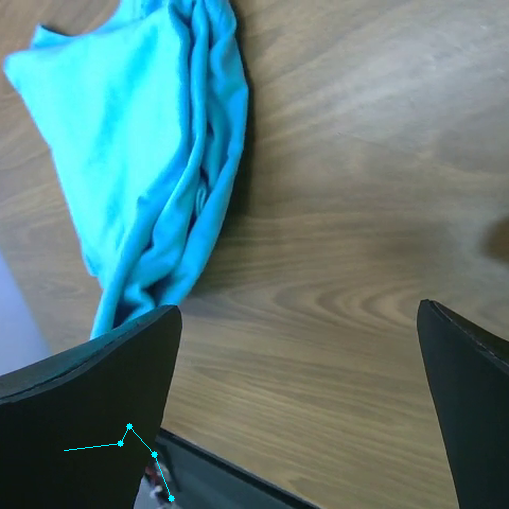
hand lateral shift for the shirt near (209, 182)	2 in left
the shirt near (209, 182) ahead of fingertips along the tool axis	3 in
